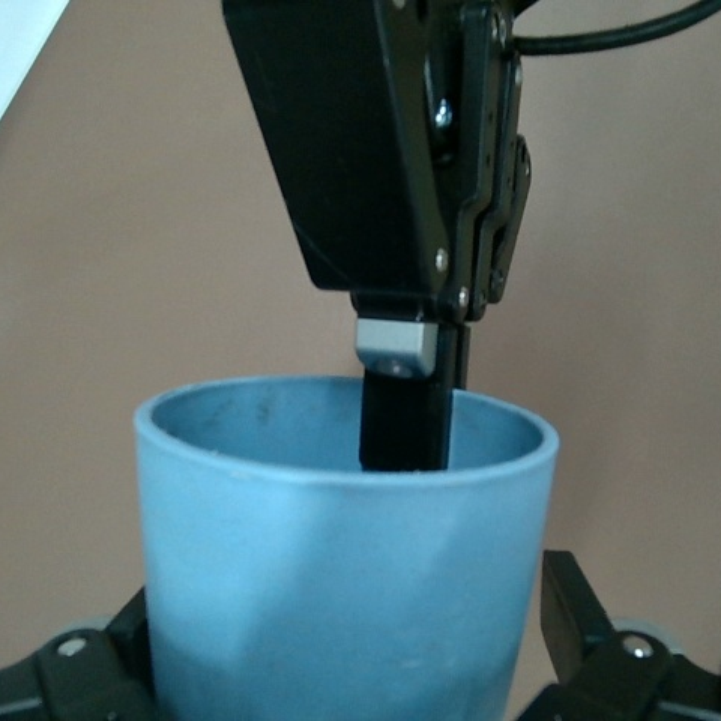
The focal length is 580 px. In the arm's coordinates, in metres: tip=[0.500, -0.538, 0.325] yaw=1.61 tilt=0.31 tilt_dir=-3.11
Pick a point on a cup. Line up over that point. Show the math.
Cup: pixel (334, 558)
Going straight down, the gripper lands at: (375, 587)
Gap right in the image ≈ -0.001 m
Gap up in the image ≈ 0.015 m
Image right, in the arm's axes = (cos(yaw), sin(yaw)) = (cos(1.61), sin(1.61)) = (-0.039, 0.999)
Image up, in the arm's axes = (-sin(yaw), cos(yaw)) = (-0.999, -0.039)
Move = gap right * image right + gap up * image up = -0.001 * (-0.039, 0.999) + 0.015 * (-0.999, -0.039) = (-0.015, -0.002) m
New position = tip + move = (0.500, -0.538) + (-0.015, -0.002) = (0.485, -0.540) m
Distance to move = sqrt((-0.015)^2 + (-0.002)^2) = 0.015 m
Lined up already (within 0.02 m)? 0.015 < 0.02, so yes
